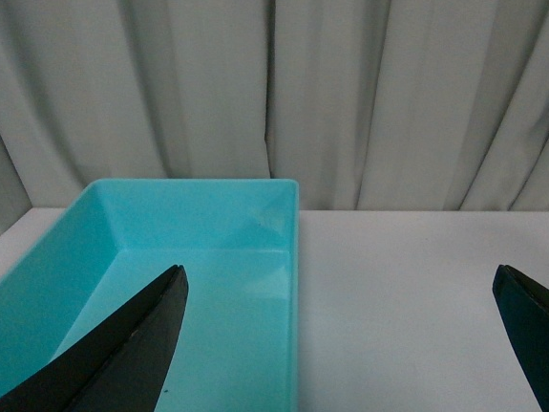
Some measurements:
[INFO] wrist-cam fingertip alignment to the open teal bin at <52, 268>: left: 25.2 cm, down: 18.4 cm
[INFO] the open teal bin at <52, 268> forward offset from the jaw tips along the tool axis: 20.5 cm
